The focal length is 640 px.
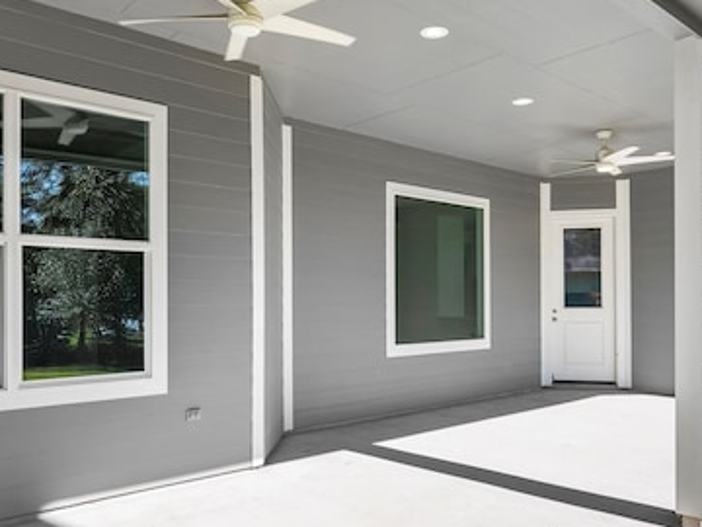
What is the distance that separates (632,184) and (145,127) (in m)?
6.15

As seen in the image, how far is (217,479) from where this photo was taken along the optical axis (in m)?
3.91

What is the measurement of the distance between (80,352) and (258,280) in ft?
4.13

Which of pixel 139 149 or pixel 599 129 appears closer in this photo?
pixel 139 149

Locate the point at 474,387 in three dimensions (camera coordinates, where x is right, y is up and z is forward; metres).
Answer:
(1.37, -1.39, 7.13)

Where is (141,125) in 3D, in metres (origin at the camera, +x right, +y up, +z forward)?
(-1.27, 0.83, 3.87)

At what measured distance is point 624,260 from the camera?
7918 millimetres

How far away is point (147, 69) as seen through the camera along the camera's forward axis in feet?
12.7

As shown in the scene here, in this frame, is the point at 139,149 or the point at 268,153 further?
the point at 268,153

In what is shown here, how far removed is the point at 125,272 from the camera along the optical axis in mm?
3799

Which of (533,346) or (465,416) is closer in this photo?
(465,416)

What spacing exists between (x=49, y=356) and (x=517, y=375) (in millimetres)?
5682

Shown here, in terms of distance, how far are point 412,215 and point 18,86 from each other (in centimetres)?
407

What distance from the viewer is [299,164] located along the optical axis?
560 centimetres

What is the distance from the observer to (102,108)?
3.69 meters

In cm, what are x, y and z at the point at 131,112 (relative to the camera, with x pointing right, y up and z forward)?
(-130, 89, 380)

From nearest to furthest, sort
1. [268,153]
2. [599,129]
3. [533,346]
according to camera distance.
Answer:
[268,153] → [599,129] → [533,346]

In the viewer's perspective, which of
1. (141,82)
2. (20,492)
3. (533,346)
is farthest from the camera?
(533,346)

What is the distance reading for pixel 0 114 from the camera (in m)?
3.34

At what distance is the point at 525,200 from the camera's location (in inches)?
316

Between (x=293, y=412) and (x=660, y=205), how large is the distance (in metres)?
5.09

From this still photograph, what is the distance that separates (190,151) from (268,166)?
815 millimetres

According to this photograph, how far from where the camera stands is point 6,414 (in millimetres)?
3181
